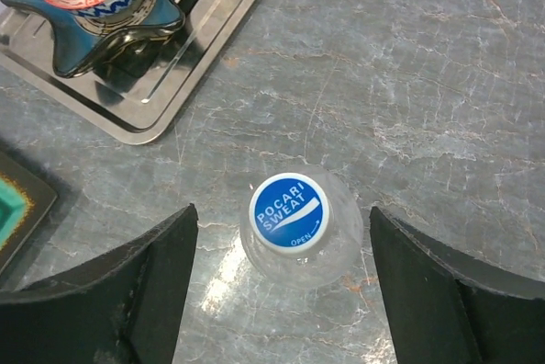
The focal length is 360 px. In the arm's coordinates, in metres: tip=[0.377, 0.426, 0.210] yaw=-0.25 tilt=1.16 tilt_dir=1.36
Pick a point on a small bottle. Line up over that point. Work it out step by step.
Small bottle: pixel (301, 216)
Spot straight below the gripper: (283, 216)
Offset right in the image ≈ 0.008 m
Offset up in the image ≈ -0.003 m
Image right, in the arm's axes = (cos(yaw), sin(yaw)) = (cos(-0.25), sin(-0.25)) = (0.969, -0.247)
Image up, in the arm's axes = (-sin(yaw), cos(yaw)) = (0.247, 0.969)
Move = offset right × image right + offset up × image up = 0.008 × (0.969, -0.247) + (-0.003) × (0.247, 0.969) = (0.007, -0.005) m
Goal = tip + move = (0.377, 0.426) + (0.007, -0.005) = (0.384, 0.421) m
Length of the move = √(0.007² + (-0.005)²) = 0.009 m
Already lined up (within 0.02 m)? 0.009 < 0.02, so yes
